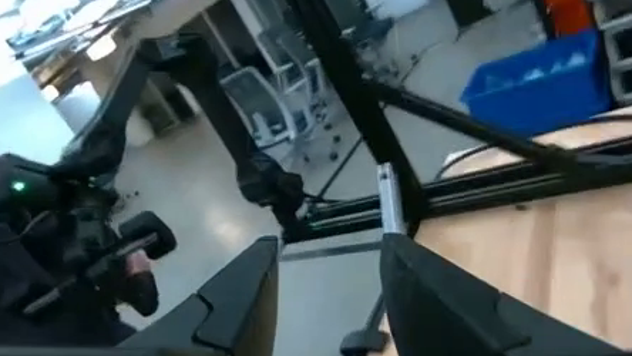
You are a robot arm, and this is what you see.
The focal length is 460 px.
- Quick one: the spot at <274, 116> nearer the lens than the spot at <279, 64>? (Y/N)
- Y
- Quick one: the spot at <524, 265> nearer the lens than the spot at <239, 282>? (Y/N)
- N
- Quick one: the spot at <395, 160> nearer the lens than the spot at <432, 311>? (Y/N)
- N
